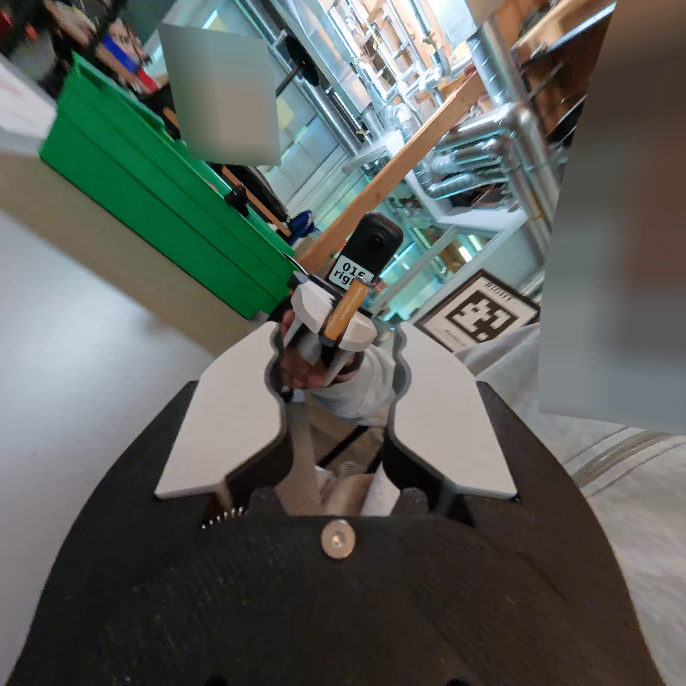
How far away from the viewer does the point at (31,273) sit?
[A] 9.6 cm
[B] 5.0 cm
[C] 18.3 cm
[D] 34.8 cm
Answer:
C
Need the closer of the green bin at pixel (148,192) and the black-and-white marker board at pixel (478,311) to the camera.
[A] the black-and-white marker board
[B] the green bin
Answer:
B
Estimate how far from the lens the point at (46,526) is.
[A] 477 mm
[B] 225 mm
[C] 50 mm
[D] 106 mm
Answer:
D
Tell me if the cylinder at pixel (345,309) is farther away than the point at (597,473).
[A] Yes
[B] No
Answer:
B
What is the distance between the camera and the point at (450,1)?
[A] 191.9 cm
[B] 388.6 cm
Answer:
A
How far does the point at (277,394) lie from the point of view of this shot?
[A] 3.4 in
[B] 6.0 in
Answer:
A
